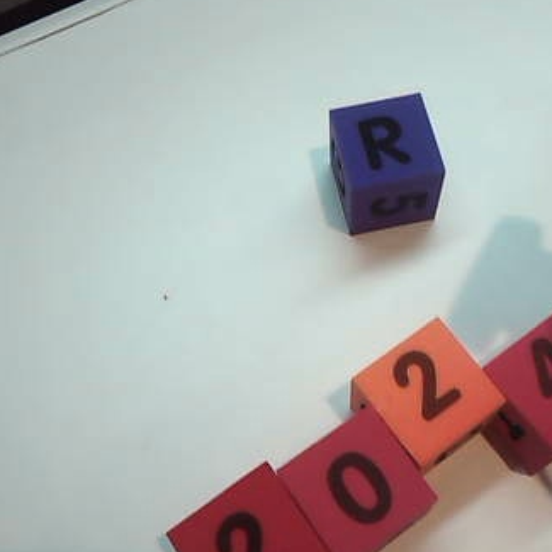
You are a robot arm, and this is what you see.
Measuring in pixels up from the bottom edge of the photo, is the red block at pixel (252, 525) at a greater height than the orange block at pixel (425, 388)? -> no
Looking from the camera, on which side of the orange block at pixel (425, 388) would you fail to find the red block at pixel (252, 525), right or left? -> right
Tracing a straight line with your finger from the red block at pixel (252, 525) toward the orange block at pixel (425, 388), do you move left or right? -> right
